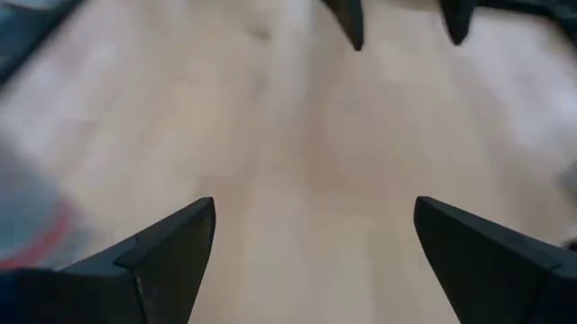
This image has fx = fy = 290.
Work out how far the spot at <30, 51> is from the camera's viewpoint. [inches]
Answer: 11.6
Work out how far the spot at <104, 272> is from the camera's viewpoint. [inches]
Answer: 2.2
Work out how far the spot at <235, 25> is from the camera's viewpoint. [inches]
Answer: 14.6
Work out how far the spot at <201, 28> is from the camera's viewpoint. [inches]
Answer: 14.1
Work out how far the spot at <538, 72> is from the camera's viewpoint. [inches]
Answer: 16.2
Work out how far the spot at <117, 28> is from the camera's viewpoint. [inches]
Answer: 13.2
